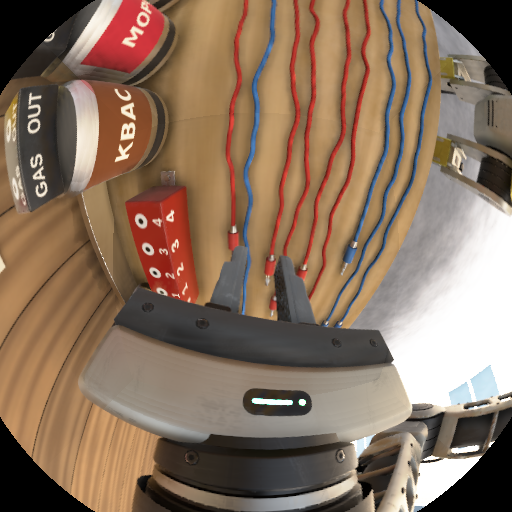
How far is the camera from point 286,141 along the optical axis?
18.9cm

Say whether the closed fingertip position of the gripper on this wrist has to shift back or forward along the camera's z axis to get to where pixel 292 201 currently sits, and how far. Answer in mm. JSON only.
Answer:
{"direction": "forward", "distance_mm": 82}

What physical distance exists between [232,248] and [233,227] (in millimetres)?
33

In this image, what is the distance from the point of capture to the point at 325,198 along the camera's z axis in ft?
0.743

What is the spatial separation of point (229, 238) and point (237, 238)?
0.012 m

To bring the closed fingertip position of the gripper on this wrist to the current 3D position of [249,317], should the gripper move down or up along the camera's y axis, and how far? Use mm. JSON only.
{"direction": "down", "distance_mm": 18}

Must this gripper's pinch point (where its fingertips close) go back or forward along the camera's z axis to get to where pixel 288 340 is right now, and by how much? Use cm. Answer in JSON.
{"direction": "back", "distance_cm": 9.4}

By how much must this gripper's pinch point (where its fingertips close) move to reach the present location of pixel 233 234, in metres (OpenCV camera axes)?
(-0.036, -0.035, 0.103)

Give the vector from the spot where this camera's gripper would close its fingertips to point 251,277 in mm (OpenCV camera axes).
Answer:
(-12, 34, 168)

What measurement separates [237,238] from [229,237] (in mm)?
12

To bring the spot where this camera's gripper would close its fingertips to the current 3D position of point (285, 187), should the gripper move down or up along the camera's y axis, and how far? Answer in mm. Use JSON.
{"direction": "up", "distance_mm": 94}

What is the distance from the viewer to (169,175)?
22.1cm

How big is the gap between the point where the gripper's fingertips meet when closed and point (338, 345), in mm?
102

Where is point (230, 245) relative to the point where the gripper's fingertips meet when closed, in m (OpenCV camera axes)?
(-0.042, -0.020, 0.114)

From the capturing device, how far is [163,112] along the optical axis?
155 millimetres

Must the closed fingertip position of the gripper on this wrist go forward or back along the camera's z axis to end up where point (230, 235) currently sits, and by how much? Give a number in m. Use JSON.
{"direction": "forward", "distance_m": 0.104}

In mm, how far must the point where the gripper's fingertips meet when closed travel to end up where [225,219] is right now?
131

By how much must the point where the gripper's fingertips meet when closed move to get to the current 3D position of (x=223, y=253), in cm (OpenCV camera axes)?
(-5.8, -0.8, 14.3)

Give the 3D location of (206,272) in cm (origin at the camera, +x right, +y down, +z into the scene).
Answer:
(-9.0, 3.0, 32.4)

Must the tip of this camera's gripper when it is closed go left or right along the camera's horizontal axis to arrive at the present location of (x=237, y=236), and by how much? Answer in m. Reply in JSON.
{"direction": "left", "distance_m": 0.031}
